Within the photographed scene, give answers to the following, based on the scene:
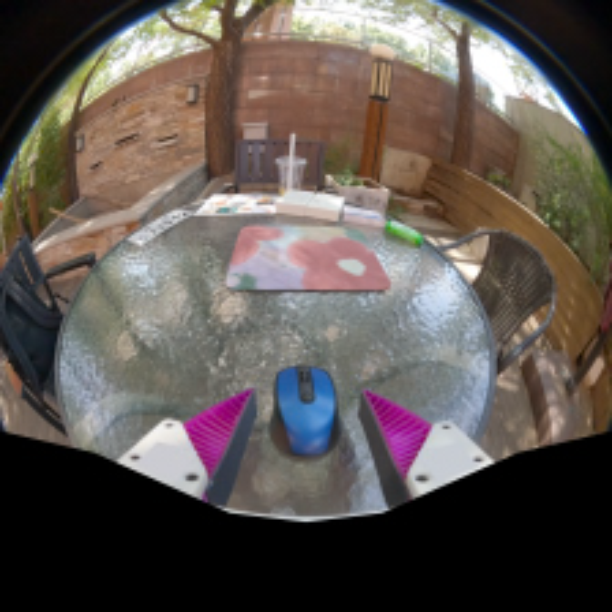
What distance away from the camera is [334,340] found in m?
0.280

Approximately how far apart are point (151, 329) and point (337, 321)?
0.809ft

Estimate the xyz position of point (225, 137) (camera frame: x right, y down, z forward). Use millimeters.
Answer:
(-1046, -2160, 2387)

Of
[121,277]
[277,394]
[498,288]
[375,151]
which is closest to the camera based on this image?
[277,394]

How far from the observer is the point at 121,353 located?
230 mm

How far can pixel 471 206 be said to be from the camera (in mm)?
2243

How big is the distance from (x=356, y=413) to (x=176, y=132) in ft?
11.593

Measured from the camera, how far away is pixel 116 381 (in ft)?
0.663

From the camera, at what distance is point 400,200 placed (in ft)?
8.797

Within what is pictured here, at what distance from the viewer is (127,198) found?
8.369 ft

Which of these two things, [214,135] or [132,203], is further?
[132,203]

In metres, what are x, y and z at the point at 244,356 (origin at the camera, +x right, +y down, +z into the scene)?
(-0.068, 0.056, 0.253)

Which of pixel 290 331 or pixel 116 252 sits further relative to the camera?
pixel 116 252

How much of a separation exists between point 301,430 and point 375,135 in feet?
7.830

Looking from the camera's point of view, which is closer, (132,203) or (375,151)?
(375,151)

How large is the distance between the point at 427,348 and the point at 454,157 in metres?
3.738

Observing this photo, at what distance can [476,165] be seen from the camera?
2.680 m

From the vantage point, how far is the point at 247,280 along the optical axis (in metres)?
0.348

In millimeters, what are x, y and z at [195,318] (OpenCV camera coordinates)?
(-144, 17, 287)

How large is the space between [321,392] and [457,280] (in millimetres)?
375

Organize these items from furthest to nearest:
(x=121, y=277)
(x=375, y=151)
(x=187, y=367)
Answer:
1. (x=375, y=151)
2. (x=121, y=277)
3. (x=187, y=367)

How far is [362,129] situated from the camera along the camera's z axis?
2.647 metres

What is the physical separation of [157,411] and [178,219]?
473mm
